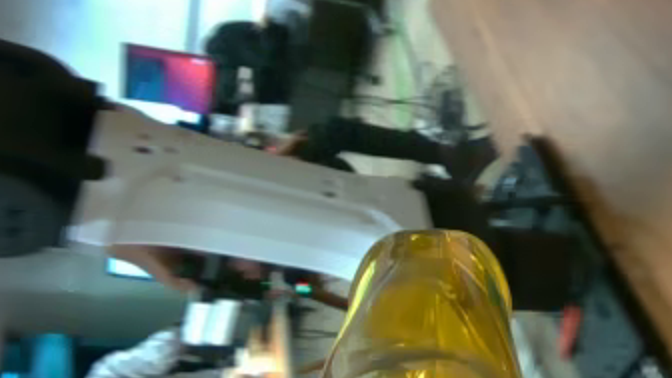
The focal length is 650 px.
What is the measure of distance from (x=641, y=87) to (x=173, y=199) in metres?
0.35

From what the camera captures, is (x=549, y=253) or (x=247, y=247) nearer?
(x=247, y=247)

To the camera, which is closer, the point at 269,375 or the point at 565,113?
the point at 565,113

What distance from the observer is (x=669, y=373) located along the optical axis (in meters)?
0.39

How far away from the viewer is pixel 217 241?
38.2 cm

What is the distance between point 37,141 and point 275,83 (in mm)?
3374

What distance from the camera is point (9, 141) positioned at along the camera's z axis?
32.8cm

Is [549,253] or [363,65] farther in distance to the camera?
[363,65]

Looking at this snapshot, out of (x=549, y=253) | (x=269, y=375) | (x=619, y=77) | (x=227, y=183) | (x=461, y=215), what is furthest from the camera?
(x=269, y=375)

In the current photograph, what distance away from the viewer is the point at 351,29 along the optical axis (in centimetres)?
360.5

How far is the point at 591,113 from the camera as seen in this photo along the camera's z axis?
0.54m

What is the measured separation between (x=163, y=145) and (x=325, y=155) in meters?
0.10

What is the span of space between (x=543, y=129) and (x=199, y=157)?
369mm

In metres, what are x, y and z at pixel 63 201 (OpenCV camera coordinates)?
(-0.134, 0.007, 0.345)

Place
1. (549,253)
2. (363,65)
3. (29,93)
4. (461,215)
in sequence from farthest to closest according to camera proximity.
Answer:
(363,65) > (549,253) > (461,215) > (29,93)

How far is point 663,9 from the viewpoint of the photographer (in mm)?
468

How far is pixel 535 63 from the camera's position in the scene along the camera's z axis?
648 millimetres

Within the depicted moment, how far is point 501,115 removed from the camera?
0.71 meters

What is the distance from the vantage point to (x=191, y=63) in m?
3.56

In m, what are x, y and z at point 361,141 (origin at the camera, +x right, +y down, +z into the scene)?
(0.017, -0.030, 0.420)

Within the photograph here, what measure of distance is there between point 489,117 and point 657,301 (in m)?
0.35

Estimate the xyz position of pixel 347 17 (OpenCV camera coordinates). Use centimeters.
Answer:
(7.5, -91.4, 358.8)

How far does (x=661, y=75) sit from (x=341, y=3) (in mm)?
3235
